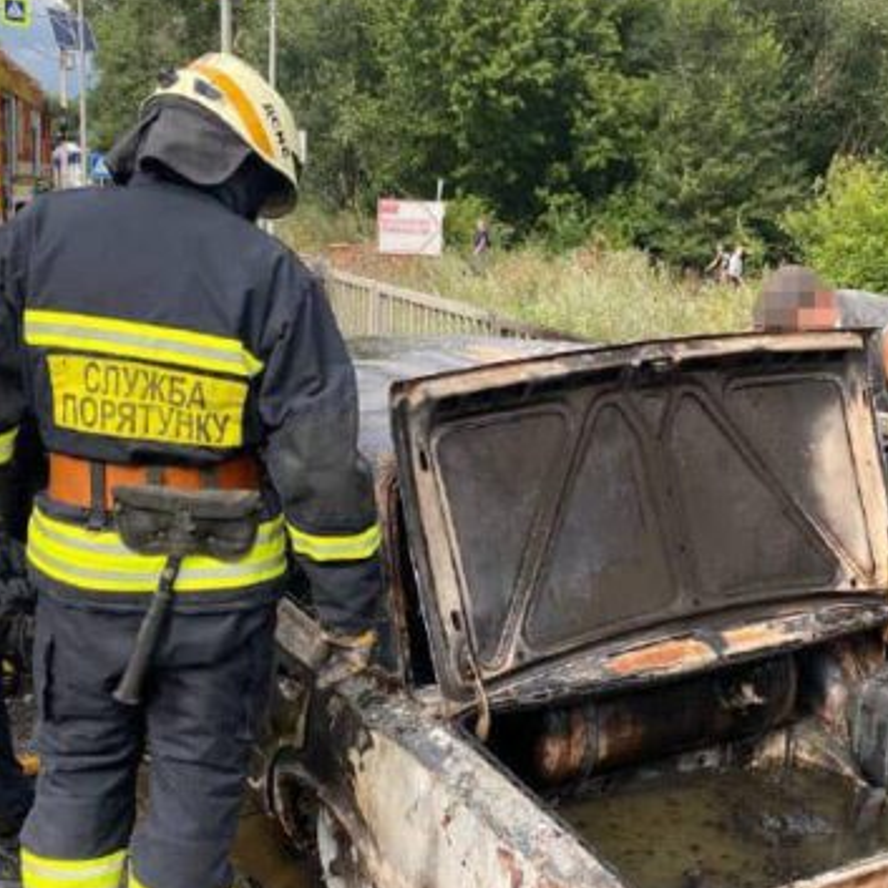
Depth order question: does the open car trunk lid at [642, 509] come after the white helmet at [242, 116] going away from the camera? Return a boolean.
True

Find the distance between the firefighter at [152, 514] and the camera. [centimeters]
342.3

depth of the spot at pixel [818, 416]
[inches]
167.8

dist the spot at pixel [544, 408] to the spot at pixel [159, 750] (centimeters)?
108.4

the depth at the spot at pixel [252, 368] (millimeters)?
3384

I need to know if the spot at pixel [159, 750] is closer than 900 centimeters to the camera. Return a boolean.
True

